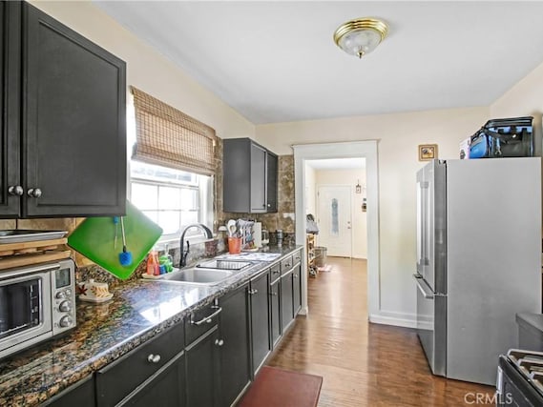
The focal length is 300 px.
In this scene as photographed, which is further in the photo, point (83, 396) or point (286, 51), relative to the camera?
point (286, 51)

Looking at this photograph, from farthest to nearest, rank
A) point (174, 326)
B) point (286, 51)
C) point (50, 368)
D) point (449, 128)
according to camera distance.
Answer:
point (449, 128)
point (286, 51)
point (174, 326)
point (50, 368)

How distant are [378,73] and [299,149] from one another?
160 cm

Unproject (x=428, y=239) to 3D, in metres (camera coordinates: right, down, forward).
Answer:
(1.41, 0.33, 2.69)

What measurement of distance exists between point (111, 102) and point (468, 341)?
2.97m

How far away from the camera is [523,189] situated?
229 cm

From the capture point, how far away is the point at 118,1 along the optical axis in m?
1.66

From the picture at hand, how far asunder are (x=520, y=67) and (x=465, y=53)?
2.06ft

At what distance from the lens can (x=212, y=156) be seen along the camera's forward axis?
299cm

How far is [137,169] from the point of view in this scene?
7.17 feet

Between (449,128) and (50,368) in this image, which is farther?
(449,128)

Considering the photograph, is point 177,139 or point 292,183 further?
point 292,183

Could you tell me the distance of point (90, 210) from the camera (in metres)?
1.30

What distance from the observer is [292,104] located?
3308 millimetres

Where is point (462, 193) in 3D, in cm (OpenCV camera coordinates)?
(153, -8, 239)

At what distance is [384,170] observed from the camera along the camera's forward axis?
3674mm

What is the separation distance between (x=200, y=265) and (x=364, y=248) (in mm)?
6292

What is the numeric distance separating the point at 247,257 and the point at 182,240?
0.72 metres

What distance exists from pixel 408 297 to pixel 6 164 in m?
3.80

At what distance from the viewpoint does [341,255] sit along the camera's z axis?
8.28m

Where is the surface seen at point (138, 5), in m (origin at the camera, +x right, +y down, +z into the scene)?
(-0.74, -1.11, 1.69)

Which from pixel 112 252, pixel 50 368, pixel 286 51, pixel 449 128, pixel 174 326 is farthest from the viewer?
pixel 449 128

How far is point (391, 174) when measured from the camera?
3.64 meters
